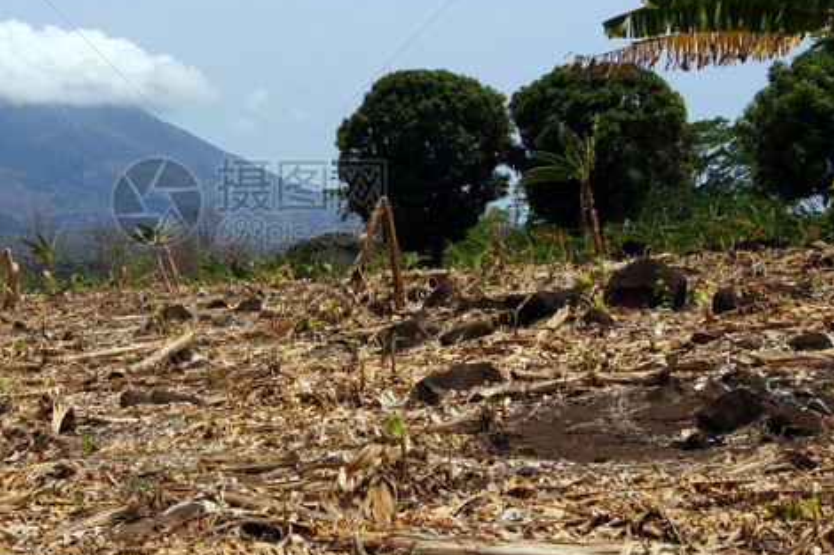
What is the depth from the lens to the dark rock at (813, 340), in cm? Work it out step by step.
Edges: (786, 343), (833, 343)
Physical span across the line of sight ~ 33.7 cm
Apparent span = 833 - 786 = 47 px
Focal length ~ 1160 px
Depth = focal length * physical span / apparent span = 1160 * 33.7 / 47 = 831.7 cm
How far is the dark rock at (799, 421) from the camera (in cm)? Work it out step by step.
Edges: (766, 425), (824, 421)
Physical span across the line of sight ~ 31.4 cm
Apparent span = sqrt((824 - 766)**2 + (425 - 421)**2) = 58 px
Depth = focal length * physical span / apparent span = 1160 * 31.4 / 58 = 628.0 cm
